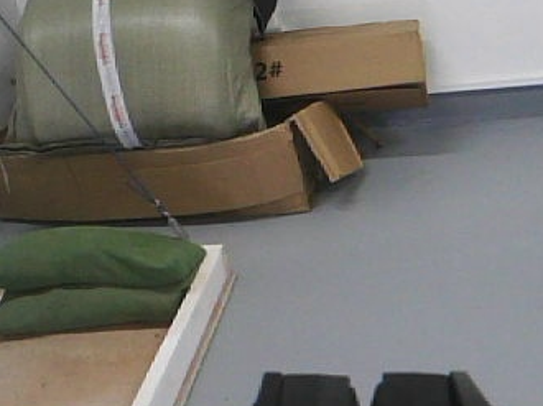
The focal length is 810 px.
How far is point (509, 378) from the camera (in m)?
1.476
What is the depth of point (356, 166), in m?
2.243
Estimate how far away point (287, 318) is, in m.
1.736
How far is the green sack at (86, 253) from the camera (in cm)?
174.8
